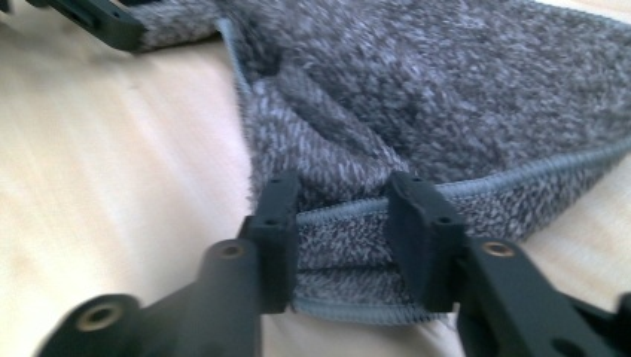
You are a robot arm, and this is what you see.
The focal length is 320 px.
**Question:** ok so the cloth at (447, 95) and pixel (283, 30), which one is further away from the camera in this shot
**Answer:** pixel (283, 30)

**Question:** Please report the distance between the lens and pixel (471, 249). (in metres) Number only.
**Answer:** 0.067

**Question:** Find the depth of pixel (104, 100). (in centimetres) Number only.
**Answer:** 17.6

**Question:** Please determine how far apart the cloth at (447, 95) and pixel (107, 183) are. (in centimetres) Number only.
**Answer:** 15.5

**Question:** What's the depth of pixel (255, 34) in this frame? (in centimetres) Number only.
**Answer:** 17.5

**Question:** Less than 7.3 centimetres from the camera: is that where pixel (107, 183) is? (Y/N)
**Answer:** N

